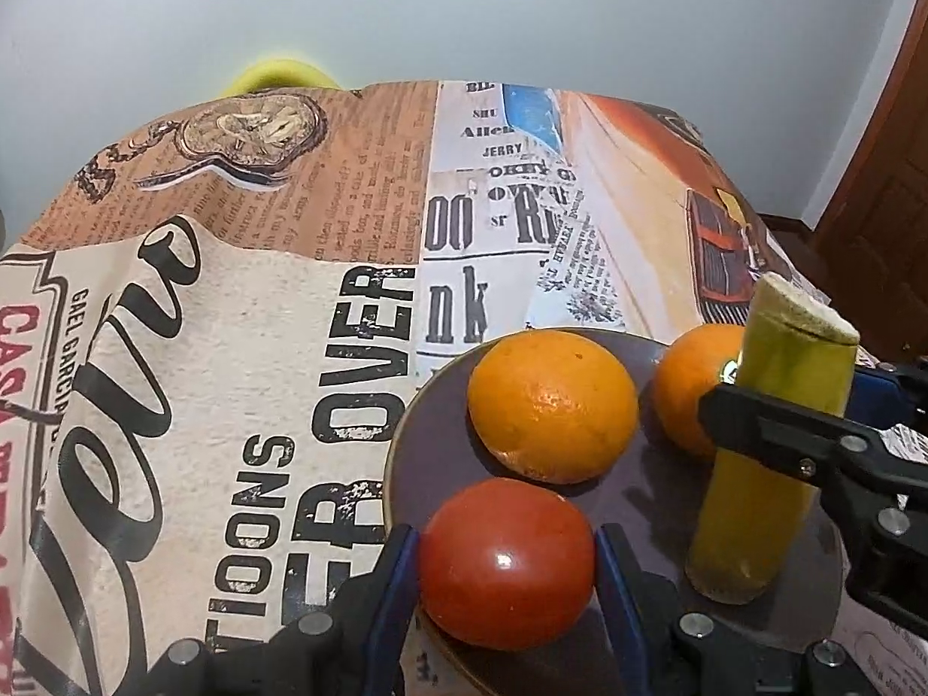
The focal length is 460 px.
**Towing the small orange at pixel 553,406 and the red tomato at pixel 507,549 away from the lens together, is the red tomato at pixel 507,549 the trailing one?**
yes

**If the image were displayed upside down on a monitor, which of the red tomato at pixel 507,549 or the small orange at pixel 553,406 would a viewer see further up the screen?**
the red tomato

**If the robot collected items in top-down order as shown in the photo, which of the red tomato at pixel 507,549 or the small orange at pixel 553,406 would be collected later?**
the red tomato

